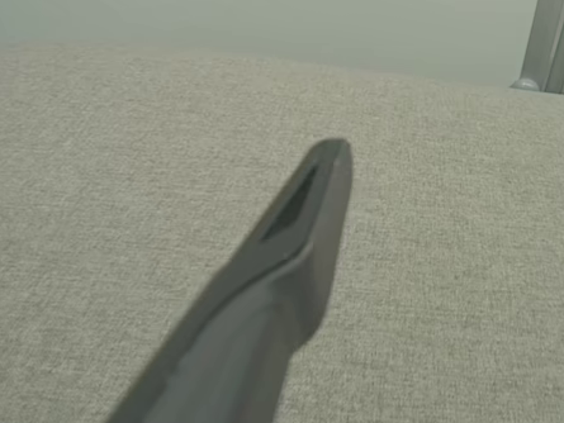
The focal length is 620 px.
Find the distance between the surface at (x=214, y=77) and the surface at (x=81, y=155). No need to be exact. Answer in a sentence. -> The segment joining the surface at (x=214, y=77) and the surface at (x=81, y=155) has a length of 11 cm.
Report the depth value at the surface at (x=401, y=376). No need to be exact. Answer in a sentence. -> The surface at (x=401, y=376) appears at a camera distance of 23 cm.
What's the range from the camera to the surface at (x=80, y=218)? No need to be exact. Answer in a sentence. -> The camera is separated from the surface at (x=80, y=218) by 31 cm.
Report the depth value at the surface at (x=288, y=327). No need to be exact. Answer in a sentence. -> As far as I can tell, the surface at (x=288, y=327) is 8 cm from the camera.
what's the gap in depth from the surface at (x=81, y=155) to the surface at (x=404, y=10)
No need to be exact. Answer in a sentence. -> The distance from the camera to the surface at (x=404, y=10) exceeds that to the surface at (x=81, y=155) by 35 cm.
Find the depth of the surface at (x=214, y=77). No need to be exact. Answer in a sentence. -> The estimated depth of the surface at (x=214, y=77) from the camera is 43 cm.
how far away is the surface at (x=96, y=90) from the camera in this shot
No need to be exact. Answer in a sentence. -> From where the picture was taken, the surface at (x=96, y=90) is about 41 cm away.
